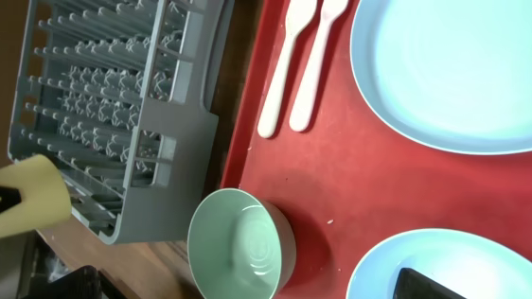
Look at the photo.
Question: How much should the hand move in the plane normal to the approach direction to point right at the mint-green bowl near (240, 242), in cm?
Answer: 1 centimetre left, then 14 centimetres down.

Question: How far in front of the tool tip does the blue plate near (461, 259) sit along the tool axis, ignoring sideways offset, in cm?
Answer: 9 centimetres.

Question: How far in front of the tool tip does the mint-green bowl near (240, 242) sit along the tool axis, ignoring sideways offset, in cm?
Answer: 20 centimetres.

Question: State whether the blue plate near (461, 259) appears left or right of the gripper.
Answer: Right.

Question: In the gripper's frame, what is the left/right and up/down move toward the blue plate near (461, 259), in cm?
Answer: The gripper should go 14 centimetres right and 7 centimetres down.

